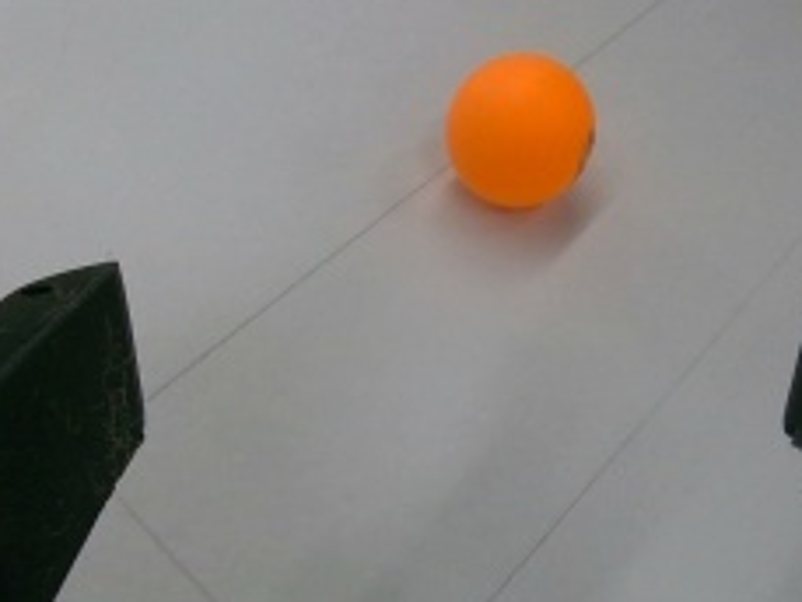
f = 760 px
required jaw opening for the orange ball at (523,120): 3.7 centimeters
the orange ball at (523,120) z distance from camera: 18.9 centimeters
